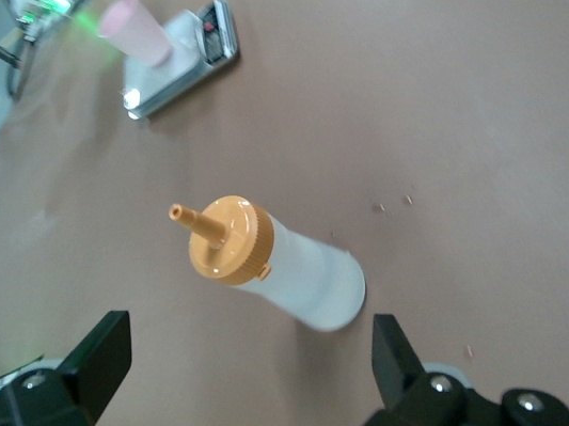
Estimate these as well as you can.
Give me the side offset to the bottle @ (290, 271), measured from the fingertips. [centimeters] right 1.7 centimetres
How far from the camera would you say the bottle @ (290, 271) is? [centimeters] roughly 26.9 centimetres
